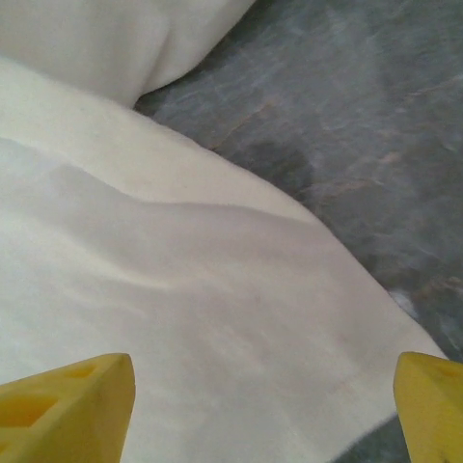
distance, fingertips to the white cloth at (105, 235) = 7 centimetres.
